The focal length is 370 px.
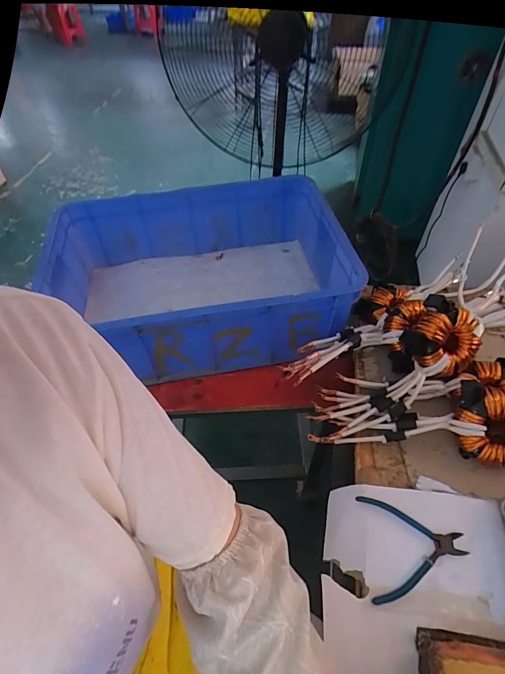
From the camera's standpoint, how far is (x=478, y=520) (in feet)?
1.688

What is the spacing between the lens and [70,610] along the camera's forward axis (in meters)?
0.198

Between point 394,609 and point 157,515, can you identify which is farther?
point 394,609

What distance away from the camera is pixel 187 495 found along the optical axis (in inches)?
10.55

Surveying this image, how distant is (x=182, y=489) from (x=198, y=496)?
0.76 inches

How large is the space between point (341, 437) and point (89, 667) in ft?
1.574

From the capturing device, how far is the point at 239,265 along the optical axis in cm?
94.8

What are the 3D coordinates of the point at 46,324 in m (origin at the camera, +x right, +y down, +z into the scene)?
(-0.111, -0.006, 0.198)

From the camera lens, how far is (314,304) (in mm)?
648

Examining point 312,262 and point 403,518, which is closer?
point 403,518

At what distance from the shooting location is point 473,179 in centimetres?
130.2

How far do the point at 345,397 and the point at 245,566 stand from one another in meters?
0.428

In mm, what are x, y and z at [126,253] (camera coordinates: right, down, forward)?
(-328, -216, 953)

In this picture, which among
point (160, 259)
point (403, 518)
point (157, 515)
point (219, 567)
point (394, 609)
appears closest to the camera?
point (157, 515)

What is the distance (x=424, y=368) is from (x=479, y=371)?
11.6 cm

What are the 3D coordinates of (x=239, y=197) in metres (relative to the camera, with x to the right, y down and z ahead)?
(-0.031, -0.336, 0.879)

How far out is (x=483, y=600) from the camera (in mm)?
464

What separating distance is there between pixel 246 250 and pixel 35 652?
907mm

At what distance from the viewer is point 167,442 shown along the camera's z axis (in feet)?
0.858

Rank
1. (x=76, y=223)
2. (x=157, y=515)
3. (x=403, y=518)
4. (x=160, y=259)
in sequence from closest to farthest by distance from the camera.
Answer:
(x=157, y=515) → (x=403, y=518) → (x=76, y=223) → (x=160, y=259)

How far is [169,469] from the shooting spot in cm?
25.7

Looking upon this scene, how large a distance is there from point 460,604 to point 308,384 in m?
0.386
